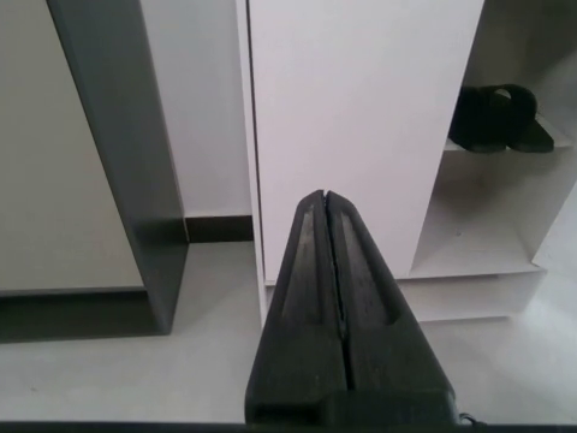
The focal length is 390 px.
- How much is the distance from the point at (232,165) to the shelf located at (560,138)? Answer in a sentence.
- In the real scene, the point at (232,165) and the shelf located at (560,138) are separated by 53.4 cm, point to point.
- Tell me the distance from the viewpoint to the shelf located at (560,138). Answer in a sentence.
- The shelf located at (560,138) lies at roughly 55.9 cm from the camera.
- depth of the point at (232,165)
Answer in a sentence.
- The camera sees the point at (232,165) at a depth of 76.4 cm.
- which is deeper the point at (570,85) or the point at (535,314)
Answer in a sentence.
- Between the point at (570,85) and the point at (535,314), the one lying at greater depth is the point at (535,314).
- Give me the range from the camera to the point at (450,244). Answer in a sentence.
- The camera's distance to the point at (450,244) comes out to 67.1 cm.
